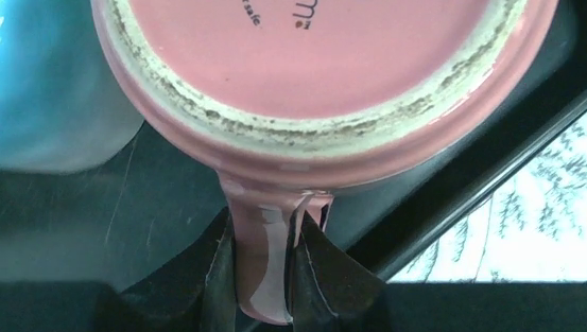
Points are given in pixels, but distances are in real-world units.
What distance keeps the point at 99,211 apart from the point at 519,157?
0.170m

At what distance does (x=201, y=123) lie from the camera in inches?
3.69

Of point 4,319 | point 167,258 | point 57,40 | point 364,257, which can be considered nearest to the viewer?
point 4,319

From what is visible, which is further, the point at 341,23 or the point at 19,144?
the point at 19,144

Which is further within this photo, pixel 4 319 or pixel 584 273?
pixel 584 273

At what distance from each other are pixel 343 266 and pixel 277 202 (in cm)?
2.5

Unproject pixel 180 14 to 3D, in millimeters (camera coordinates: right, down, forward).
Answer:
(-25, -34, 99)

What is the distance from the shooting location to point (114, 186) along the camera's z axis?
0.199m

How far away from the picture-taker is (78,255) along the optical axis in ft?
0.651

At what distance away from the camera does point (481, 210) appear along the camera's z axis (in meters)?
0.183

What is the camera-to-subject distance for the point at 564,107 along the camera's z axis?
0.161 meters

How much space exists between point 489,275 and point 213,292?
0.456 ft

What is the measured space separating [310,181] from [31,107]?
0.313 feet

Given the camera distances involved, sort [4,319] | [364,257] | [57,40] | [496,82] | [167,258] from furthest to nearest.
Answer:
[167,258] → [364,257] → [57,40] → [496,82] → [4,319]

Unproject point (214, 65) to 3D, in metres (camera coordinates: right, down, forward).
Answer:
(-0.017, -0.022, 0.097)

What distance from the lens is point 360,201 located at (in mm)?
186

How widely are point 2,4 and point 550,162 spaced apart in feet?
0.636

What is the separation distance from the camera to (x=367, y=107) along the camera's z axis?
91 millimetres

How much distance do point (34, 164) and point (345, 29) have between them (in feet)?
0.447

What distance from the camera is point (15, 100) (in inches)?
5.09

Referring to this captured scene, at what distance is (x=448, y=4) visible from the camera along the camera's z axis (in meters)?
0.093

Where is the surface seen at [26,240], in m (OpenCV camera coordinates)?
(-0.122, 0.034, 0.202)

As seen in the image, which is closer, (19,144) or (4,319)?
(4,319)
